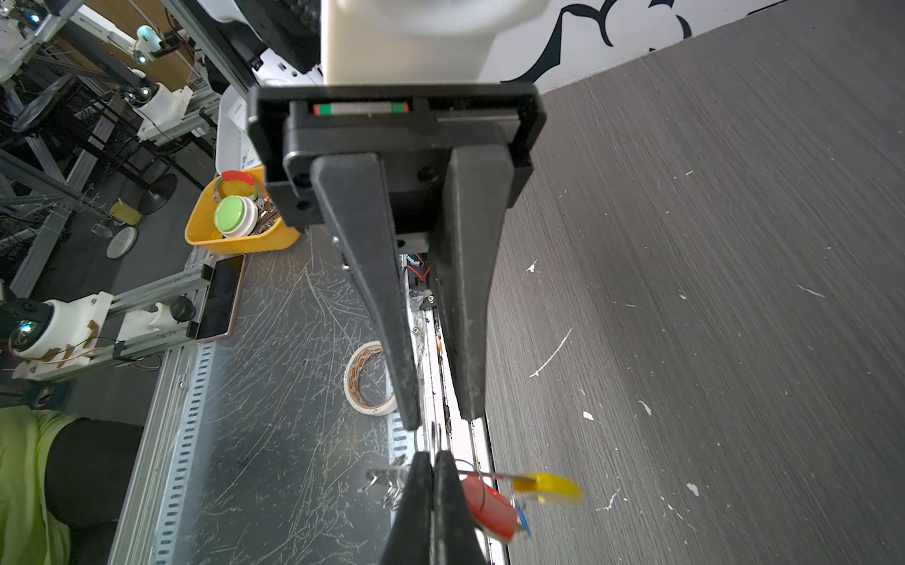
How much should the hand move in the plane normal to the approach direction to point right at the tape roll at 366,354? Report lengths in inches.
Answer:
Left 3.6 in / down 8.0 in.
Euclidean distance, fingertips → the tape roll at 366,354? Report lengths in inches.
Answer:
15.0 in.
